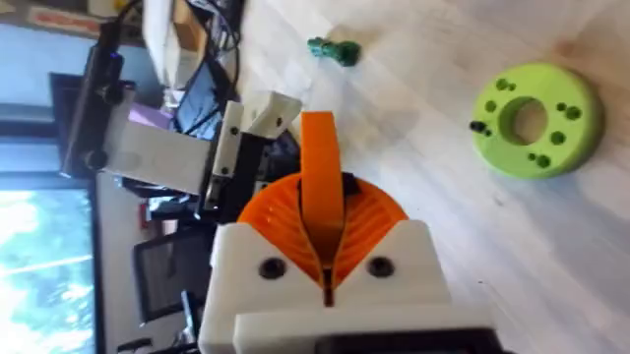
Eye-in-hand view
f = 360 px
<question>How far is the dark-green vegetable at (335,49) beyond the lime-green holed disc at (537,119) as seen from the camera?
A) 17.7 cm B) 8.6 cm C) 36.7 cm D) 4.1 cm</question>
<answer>A</answer>
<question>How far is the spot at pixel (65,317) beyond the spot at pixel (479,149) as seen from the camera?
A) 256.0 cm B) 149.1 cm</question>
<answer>A</answer>
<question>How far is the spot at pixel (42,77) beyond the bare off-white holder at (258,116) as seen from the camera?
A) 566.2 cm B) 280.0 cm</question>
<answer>B</answer>
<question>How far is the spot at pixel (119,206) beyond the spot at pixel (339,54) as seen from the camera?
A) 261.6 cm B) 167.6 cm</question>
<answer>A</answer>
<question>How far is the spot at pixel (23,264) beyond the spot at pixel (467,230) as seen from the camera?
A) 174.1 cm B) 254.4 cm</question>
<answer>B</answer>
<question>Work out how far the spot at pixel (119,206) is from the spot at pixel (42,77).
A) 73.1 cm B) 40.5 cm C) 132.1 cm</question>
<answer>C</answer>
